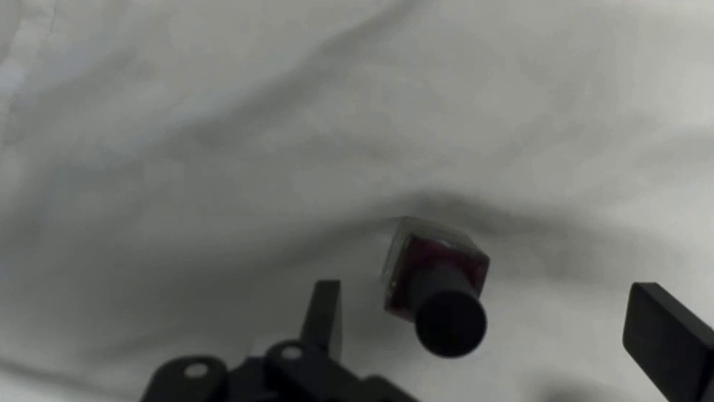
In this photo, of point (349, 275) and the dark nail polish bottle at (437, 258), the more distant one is point (349, 275).
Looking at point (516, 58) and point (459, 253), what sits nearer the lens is point (459, 253).
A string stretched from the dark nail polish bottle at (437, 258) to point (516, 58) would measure 0.08 m.
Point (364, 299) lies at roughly 0.21 m from the camera.
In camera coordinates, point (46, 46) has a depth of 0.20 m.
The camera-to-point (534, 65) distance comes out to 0.19 m.
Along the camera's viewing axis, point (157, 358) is 0.21 m out.
